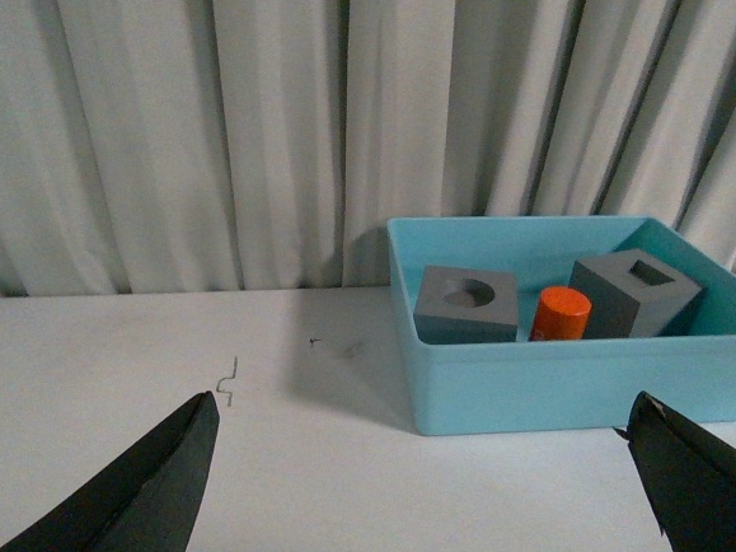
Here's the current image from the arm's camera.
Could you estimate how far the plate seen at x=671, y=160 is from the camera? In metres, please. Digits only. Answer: Plate not visible
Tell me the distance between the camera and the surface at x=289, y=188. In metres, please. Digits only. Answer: 0.565
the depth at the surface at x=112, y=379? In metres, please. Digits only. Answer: 0.493
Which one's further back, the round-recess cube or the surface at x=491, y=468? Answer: round-recess cube
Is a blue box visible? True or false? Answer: True
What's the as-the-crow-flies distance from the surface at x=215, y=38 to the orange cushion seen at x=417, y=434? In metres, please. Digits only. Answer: Orange cushion not found
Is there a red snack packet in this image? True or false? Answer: False
